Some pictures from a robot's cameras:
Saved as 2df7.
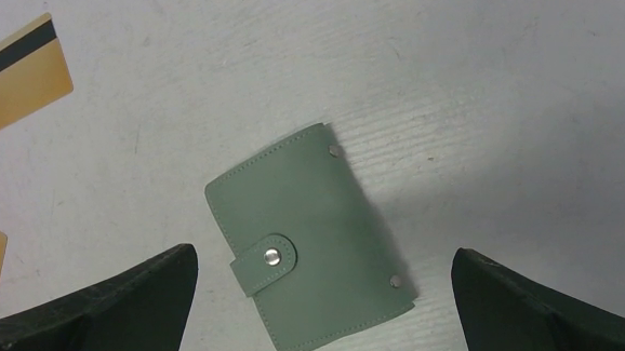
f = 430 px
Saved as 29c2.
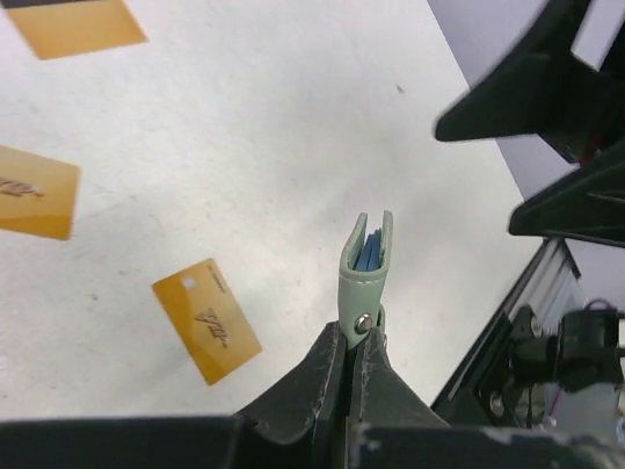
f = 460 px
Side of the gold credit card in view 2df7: left.
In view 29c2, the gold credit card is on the left.
